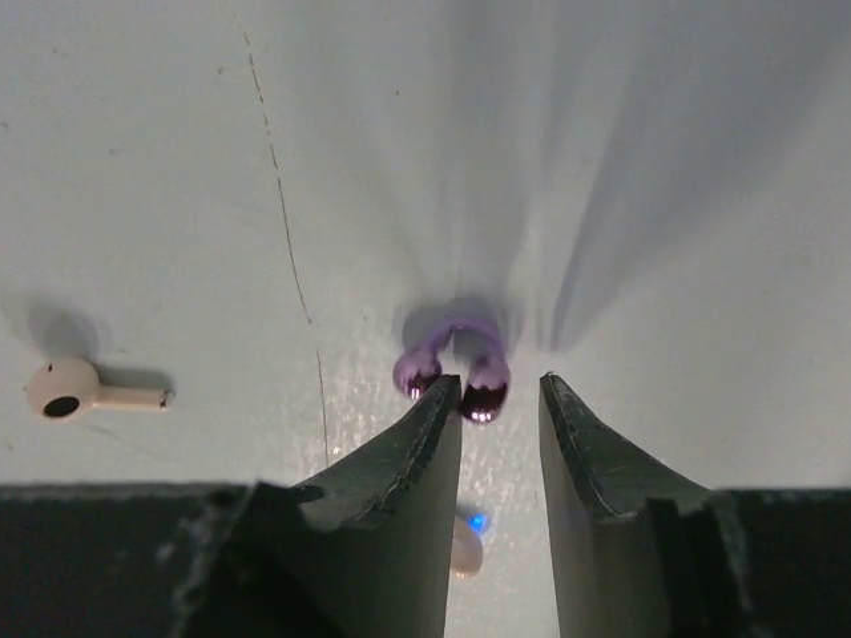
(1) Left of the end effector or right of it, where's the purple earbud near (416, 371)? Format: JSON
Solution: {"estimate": "left"}
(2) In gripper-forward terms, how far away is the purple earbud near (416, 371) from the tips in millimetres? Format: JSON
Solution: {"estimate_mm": 6}
